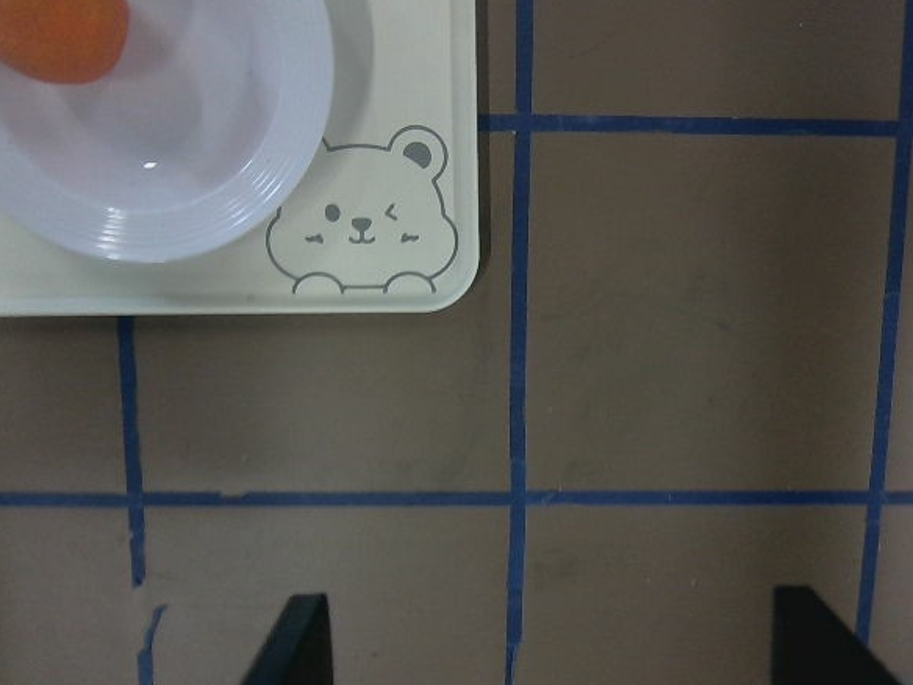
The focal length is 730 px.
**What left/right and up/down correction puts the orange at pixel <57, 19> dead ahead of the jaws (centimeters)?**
The offset is 23.0 cm left and 19.6 cm up.

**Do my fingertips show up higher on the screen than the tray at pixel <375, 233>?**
No.

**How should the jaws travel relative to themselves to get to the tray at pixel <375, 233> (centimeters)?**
The tray at pixel <375, 233> is 8.4 cm left, 9.3 cm up and 29.6 cm forward.

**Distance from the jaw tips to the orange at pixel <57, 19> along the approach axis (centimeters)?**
22.3 cm in the pointing direction.

